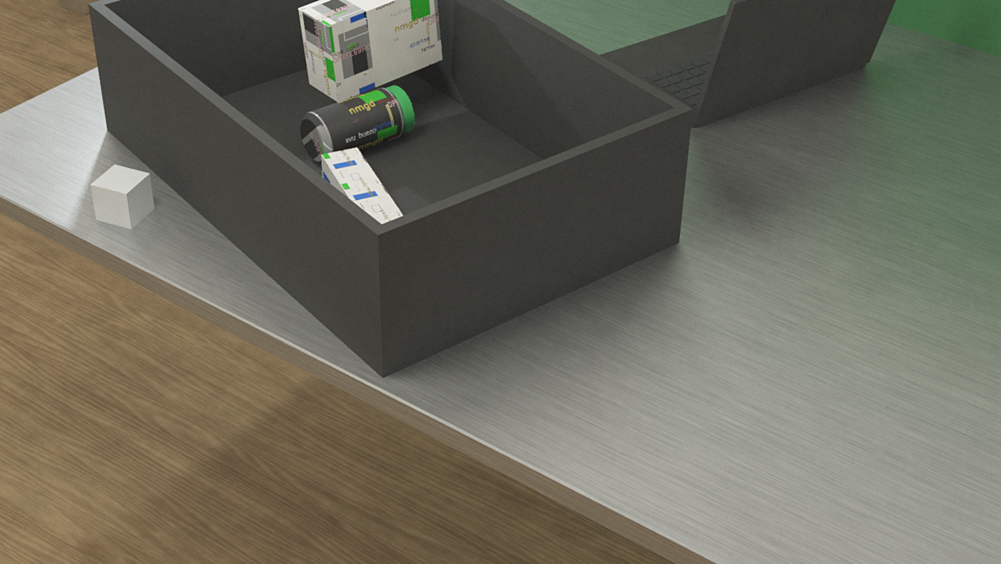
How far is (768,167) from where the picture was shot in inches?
73.80

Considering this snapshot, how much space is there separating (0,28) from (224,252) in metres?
2.290

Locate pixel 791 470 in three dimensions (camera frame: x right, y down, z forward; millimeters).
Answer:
(268, 174, 1440)

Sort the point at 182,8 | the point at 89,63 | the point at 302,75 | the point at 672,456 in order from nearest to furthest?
the point at 672,456 → the point at 182,8 → the point at 302,75 → the point at 89,63

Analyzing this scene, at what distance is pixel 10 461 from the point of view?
2.505m

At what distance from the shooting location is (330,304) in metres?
1.575

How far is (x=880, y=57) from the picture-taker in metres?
2.112

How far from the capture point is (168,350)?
274.5cm

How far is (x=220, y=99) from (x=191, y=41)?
0.309 metres

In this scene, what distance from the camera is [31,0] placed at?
3866 millimetres

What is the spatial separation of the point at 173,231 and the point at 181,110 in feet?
0.447

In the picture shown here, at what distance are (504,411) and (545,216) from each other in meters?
0.210

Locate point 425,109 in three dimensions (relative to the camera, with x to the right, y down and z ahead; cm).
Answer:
(-9.4, -21.8, 197.0)

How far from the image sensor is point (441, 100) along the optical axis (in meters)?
1.988

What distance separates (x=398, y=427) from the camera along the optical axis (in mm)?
2588

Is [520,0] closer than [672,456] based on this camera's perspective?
No

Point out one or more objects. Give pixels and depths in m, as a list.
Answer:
- laptop [757,53]: 1.905 m
- box [367,42]: 1.841 m

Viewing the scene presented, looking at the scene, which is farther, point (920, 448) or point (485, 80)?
point (485, 80)
